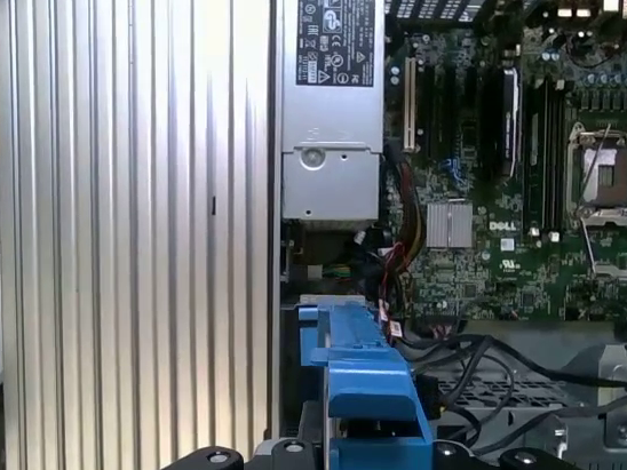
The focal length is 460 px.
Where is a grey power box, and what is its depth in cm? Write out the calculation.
Pixel: (333, 37)
Edge pixels: (283, 113), (383, 114)
Size in the image = √((383 - 283)² + (114 - 113)²) = 100 px
True size ≈ 6.5 cm
Depth = focal length · true size / size in the image = 460 · 6.5 / 100 = 29.9 cm
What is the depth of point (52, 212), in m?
0.446
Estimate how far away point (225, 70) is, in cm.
44.8
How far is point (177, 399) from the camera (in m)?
0.452
